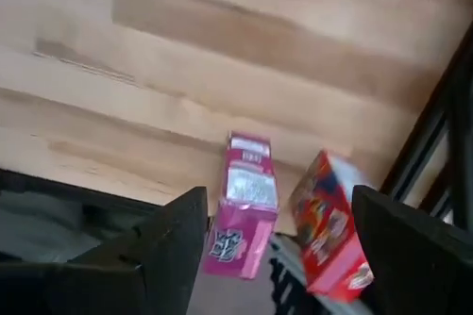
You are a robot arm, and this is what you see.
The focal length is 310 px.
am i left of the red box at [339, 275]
Yes.
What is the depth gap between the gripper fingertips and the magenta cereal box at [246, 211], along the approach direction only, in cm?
8.2 cm more.
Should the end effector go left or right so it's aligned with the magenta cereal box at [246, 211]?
Left, that's it.
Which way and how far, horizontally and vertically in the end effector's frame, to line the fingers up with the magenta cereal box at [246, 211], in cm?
You'd move 1.5 cm to the left and 5.8 cm down.
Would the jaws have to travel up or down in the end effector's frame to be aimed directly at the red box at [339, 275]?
In the gripper frame, pointing straight at the red box at [339, 275] requires the gripper to move down.
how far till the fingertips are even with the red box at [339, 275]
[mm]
83 mm in the pointing direction.
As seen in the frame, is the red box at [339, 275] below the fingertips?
Yes.
